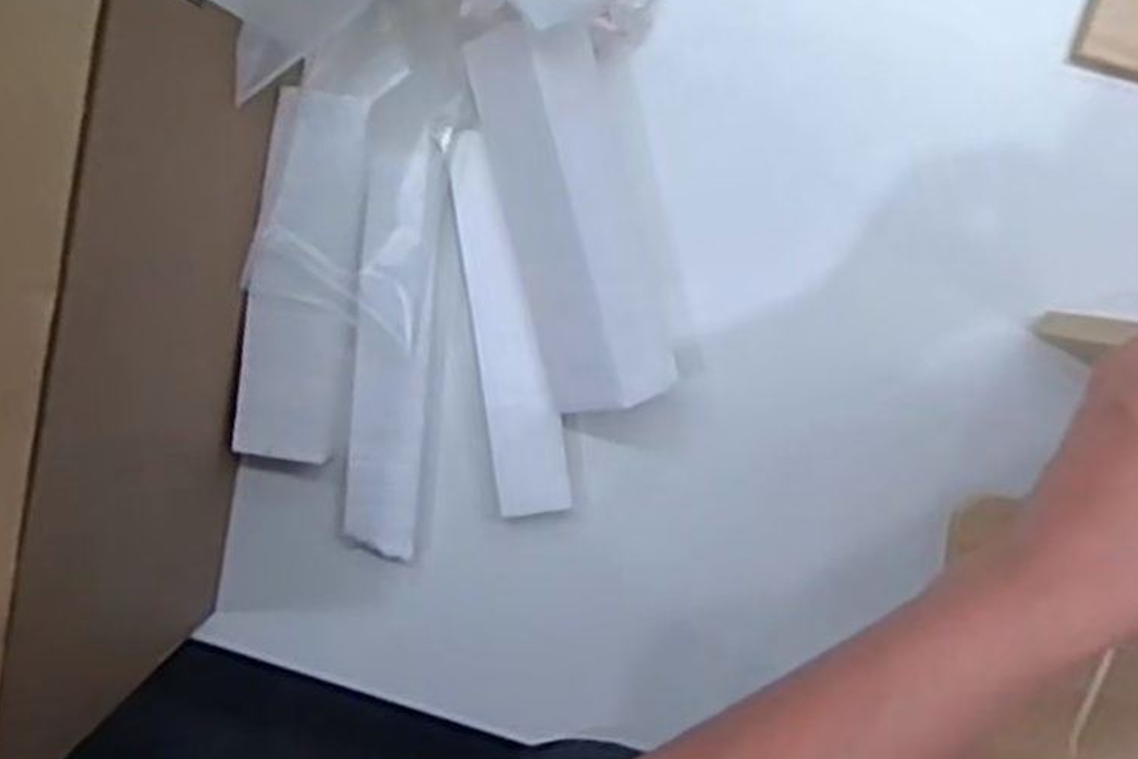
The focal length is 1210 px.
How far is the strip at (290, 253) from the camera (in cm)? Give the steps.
Edge pixels: (319, 89), (286, 463)
Actual size ≈ 20.5 cm
Apparent size = √((319 - 286)² + (463 - 89)²) = 375 px
Distance from the camera = focal length · actual size / apparent size = 1210 · 20.5 / 375 = 66.1 cm
